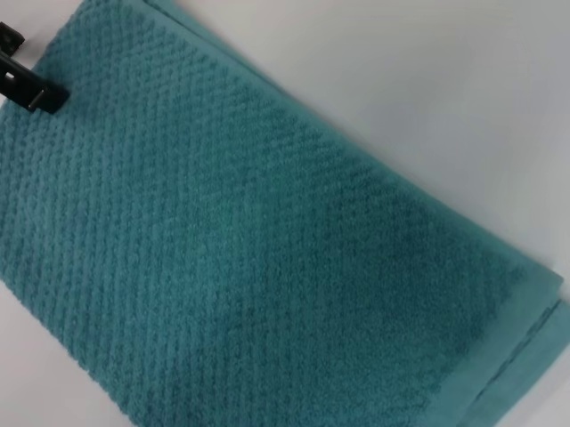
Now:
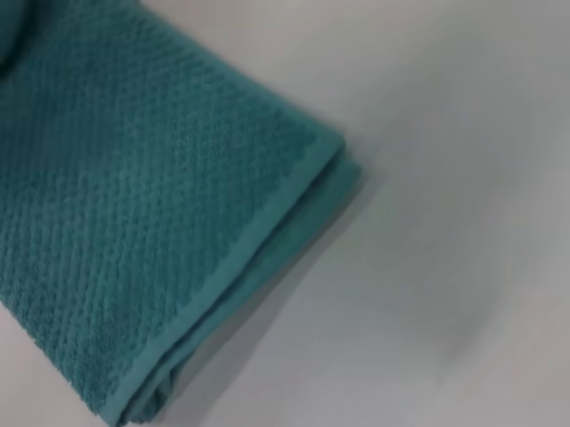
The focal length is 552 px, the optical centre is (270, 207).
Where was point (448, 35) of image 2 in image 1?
[501, 45]
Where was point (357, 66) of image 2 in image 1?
[407, 71]
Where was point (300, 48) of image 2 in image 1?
[349, 50]
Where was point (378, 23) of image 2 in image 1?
[430, 29]
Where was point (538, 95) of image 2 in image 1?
out of view
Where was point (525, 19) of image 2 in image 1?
out of view
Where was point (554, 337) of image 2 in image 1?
out of view
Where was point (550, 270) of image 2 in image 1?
out of view
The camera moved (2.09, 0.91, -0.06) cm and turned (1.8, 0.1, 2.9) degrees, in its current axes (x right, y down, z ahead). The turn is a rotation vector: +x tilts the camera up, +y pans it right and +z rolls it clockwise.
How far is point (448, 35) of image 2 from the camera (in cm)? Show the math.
In image 1: (501, 45)
Lens distortion: small
Without the rotation = (501, 45) rotated by (-1.8, -0.1, -2.9) degrees = (490, 52)
Disparity in x = 490 − 448 = 42 px
Pixels from centre = 490 − 270 = 220 px
Depth = (focal length × move right − pixels from centre × move ahead) / disparity = (552 × 2.09 − 220 × (-0.06)) / 42 = (1153.68 − (-13.2)) / 42 = 1166.88 / 42 = 27.8 cm
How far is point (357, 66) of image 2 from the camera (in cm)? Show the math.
In image 1: (407, 71)
Lens distortion: small
Without the rotation = (407, 71) rotated by (-1.8, -0.1, -2.9) degrees = (398, 83)
Disparity in x = 398 − 357 = 41 px
Pixels from centre = 398 − 270 = 128 px
Depth = (focal length × move right − pixels from centre × move ahead) / disparity = (552 × 2.09 − 128 × (-0.06)) / 41 = (1153.68 − (-7.68)) / 41 = 1161.36 / 41 = 28.3 cm
